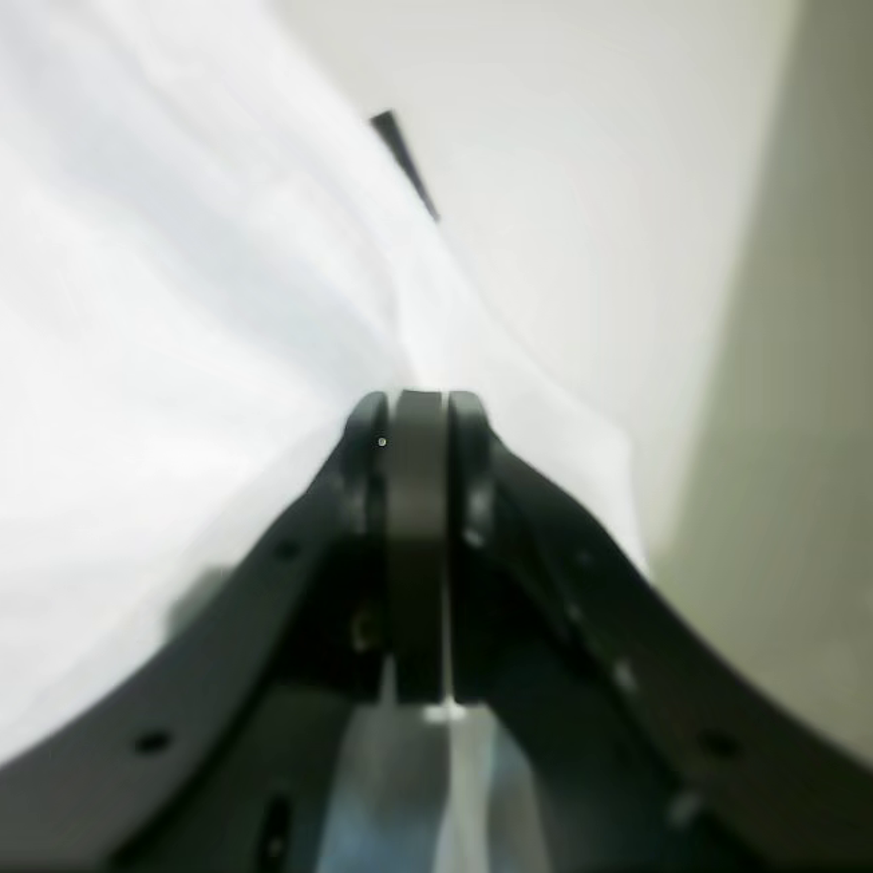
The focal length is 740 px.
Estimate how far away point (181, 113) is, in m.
0.102
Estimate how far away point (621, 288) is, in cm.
12.5
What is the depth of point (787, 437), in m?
0.136
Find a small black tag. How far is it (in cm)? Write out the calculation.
Location: (405, 161)
Opposite edges: (379, 113), (432, 218)
Apparent size = √((432 − 379)² + (218 − 113)²) = 118 px
True size ≈ 1.7 cm
Distance = focal length × true size ÷ apparent size = 740 × 1.7 ÷ 118 = 10.7 cm
